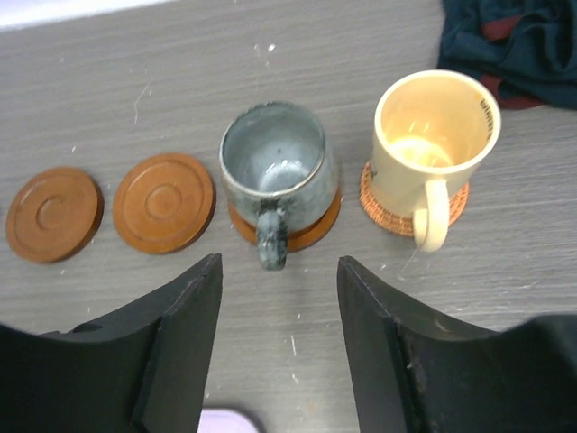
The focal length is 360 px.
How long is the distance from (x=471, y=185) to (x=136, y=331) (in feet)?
1.077

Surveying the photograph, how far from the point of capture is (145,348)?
0.067m

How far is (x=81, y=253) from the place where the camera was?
14.46 inches

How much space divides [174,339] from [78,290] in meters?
0.328

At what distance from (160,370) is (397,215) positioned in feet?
0.896

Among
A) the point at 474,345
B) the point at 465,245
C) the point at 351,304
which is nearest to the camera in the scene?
the point at 474,345

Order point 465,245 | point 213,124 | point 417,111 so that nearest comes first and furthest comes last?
point 417,111 → point 465,245 → point 213,124

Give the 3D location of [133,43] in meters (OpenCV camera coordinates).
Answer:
(-0.193, -0.228, 0.453)

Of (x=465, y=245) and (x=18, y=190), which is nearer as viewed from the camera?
(x=465, y=245)

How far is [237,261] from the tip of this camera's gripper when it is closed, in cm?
19.3

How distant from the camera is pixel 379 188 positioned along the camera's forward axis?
11.60 inches

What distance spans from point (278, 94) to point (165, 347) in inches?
13.97

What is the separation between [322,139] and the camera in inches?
10.10

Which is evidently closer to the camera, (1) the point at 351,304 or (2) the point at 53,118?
(1) the point at 351,304

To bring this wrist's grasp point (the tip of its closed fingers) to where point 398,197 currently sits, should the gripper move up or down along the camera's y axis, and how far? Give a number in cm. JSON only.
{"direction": "up", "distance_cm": 3.6}

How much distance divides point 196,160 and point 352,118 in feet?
0.549

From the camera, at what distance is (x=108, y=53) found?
17.93 inches

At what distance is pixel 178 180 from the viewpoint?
0.366 metres

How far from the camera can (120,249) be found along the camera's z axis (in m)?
0.362

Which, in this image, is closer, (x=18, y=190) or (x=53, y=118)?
(x=18, y=190)

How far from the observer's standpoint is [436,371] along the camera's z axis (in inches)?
2.06

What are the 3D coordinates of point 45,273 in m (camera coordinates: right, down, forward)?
(-0.249, 0.056, 0.367)

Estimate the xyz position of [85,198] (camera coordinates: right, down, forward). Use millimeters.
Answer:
(-213, -23, 377)

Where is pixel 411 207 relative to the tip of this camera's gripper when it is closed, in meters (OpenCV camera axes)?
(0.106, -0.028, 0.138)

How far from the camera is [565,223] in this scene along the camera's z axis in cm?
29.9

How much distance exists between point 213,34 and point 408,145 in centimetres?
29.4

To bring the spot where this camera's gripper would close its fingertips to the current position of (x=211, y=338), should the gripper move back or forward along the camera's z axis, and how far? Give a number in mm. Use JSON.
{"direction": "back", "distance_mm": 24}
